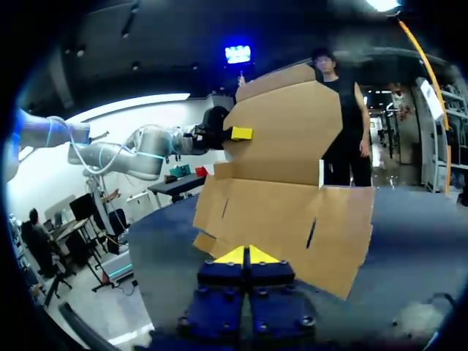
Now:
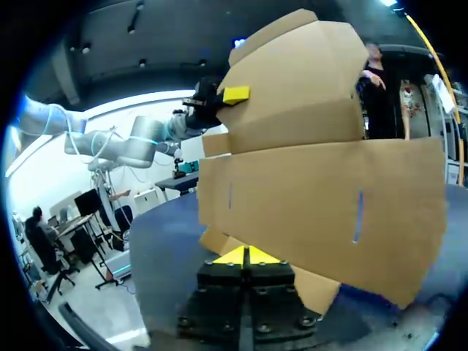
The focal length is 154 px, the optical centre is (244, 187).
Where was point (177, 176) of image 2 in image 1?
[168, 181]
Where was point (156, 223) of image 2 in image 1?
[153, 229]
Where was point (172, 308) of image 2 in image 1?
[172, 298]
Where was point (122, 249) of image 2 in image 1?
[117, 252]
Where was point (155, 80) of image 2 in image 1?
[148, 83]
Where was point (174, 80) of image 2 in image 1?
[167, 83]
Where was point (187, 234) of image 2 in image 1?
[181, 239]
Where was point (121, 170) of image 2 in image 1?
[114, 175]
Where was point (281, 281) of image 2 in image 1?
on the gripper
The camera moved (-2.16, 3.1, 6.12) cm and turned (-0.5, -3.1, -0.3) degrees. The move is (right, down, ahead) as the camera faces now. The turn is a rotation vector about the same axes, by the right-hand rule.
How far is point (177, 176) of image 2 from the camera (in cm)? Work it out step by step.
Same point in image 1: (168, 181)
Lens distortion: too large to triangulate
Estimated depth ≈ 172.3 cm
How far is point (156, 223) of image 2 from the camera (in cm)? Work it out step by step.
Same point in image 1: (153, 229)
Lens distortion: too large to triangulate
Estimated depth ≈ 43.4 cm
